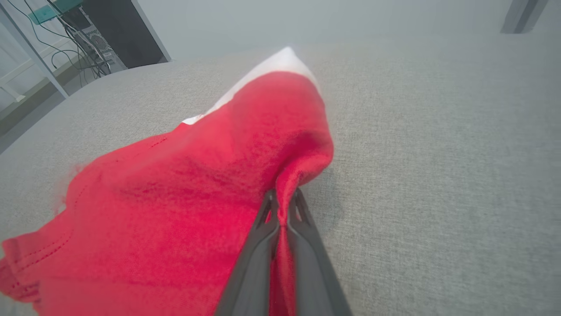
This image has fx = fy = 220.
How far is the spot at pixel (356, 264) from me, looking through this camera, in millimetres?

134mm

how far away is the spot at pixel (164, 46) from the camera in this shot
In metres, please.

0.741m

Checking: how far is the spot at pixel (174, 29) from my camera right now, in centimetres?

68.8cm

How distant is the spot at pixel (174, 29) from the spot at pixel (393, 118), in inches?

30.8in

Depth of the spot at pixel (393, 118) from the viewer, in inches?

7.9in

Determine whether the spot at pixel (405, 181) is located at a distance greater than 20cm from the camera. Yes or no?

no

